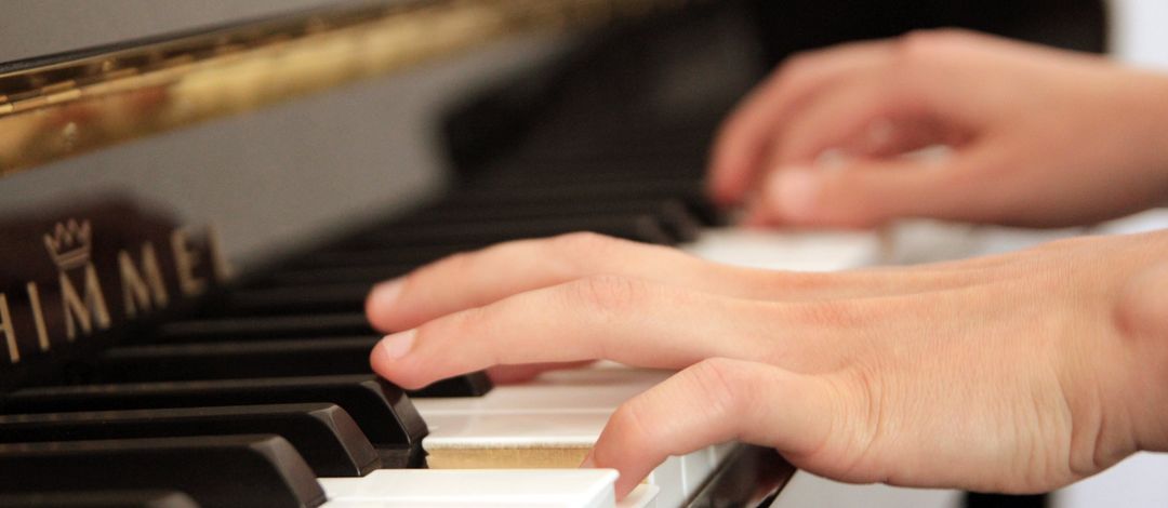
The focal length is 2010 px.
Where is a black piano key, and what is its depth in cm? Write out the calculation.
Location: (261, 364)
Edge pixels: (100, 358), (488, 378)
Span in pixels = sqrt((488 - 100)**2 + (378 - 358)**2) = 389 px
Real span ~ 9.0 cm
Depth = focal length * real span / span in pixels = 2010 * 9.0 / 389 = 46.5 cm
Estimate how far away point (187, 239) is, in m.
0.528
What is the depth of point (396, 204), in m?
0.637
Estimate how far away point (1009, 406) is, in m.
0.422
